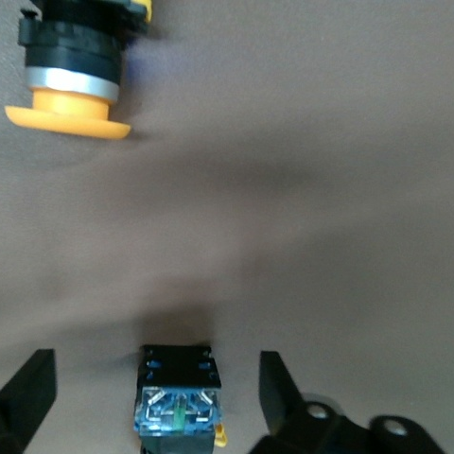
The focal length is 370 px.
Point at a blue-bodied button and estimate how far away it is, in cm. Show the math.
Pixel: (179, 402)
Endpoints: (135, 399), (218, 399)
Size in pixels = 218 − 135 = 83 px
Actual size ≈ 3.4 cm
Depth = focal length × actual size ÷ size in pixels = 370 × 3.4 ÷ 83 = 15.2 cm
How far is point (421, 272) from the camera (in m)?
0.170
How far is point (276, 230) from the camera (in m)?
0.158
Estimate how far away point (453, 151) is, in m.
0.153
